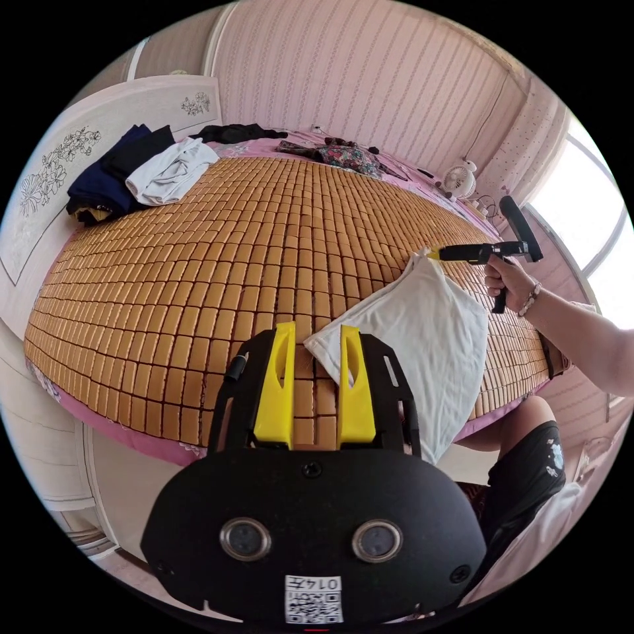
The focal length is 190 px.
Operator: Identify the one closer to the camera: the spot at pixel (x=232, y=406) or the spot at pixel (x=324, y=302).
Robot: the spot at pixel (x=232, y=406)
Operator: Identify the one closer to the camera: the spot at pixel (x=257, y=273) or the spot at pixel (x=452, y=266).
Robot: the spot at pixel (x=257, y=273)
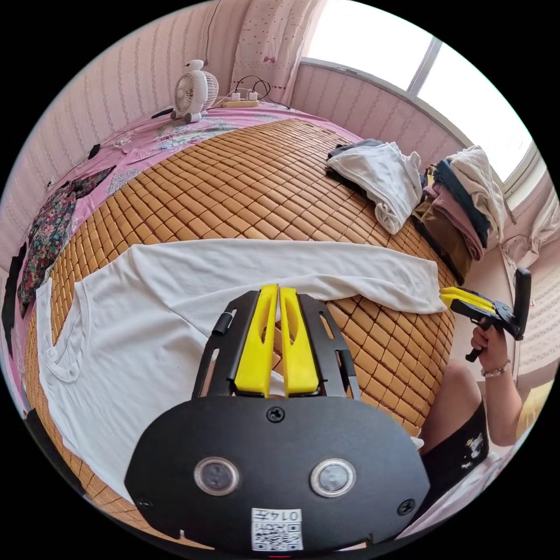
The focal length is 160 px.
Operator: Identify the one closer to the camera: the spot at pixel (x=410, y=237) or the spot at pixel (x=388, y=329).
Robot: the spot at pixel (x=388, y=329)
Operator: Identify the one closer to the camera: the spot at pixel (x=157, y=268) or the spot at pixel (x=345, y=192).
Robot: the spot at pixel (x=157, y=268)
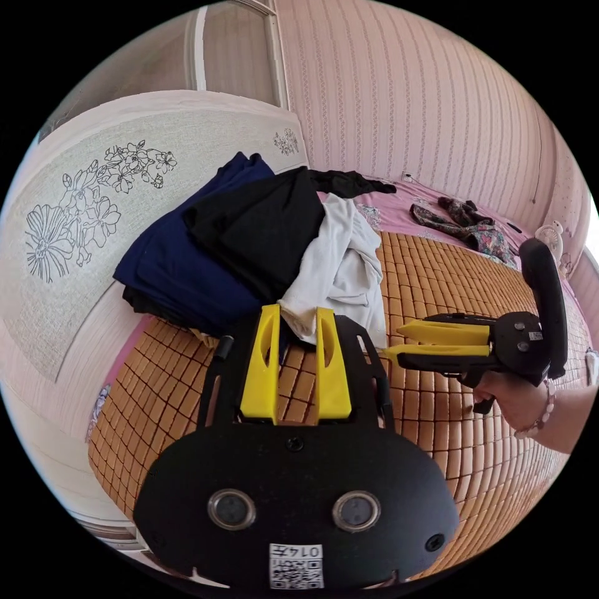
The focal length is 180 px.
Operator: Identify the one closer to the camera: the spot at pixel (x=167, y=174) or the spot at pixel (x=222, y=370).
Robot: the spot at pixel (x=222, y=370)
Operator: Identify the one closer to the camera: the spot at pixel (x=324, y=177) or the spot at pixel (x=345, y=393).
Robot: the spot at pixel (x=345, y=393)
